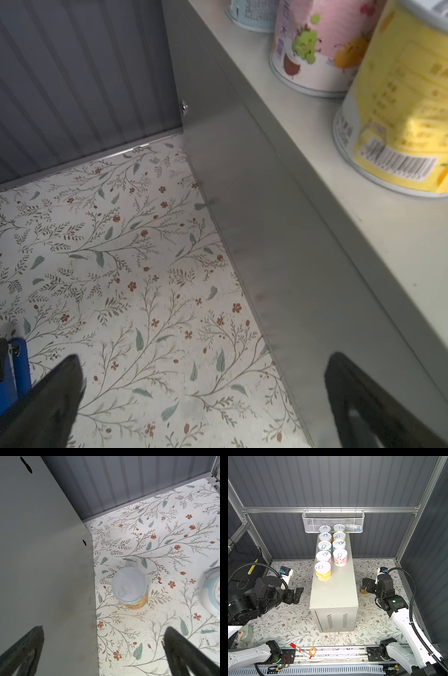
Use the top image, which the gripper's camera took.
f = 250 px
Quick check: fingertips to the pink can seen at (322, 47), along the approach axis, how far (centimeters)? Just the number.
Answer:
10.4
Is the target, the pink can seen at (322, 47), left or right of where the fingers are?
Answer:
right
